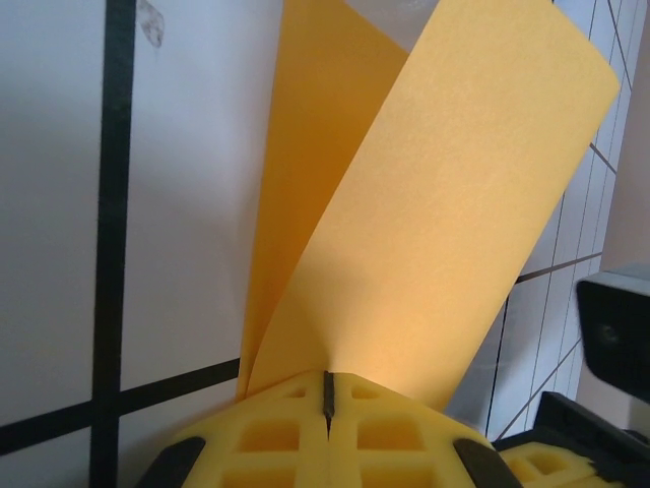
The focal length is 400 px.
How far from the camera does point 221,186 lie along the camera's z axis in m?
0.07

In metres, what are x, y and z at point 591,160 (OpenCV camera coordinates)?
(0.236, -0.076, 0.349)

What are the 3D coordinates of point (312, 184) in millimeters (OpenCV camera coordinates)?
(-2, -13, 86)

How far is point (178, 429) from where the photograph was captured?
0.07 meters

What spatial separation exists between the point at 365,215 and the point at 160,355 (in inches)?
1.83

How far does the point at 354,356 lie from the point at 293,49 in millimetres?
68

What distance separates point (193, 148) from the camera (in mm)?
64

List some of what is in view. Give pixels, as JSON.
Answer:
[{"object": "paper", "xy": [437, 203]}]

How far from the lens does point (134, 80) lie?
56mm

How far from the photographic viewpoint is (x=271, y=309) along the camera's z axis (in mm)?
83

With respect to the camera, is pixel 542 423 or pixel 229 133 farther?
pixel 542 423

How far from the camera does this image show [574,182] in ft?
1.00

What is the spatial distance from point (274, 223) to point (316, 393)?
3.5 cm

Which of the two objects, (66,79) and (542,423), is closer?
(66,79)

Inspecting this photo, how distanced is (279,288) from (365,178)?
0.03m

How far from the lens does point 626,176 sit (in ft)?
1.75

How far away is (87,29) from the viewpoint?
50 millimetres

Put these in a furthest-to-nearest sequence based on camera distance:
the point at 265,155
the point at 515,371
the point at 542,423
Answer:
the point at 515,371, the point at 542,423, the point at 265,155
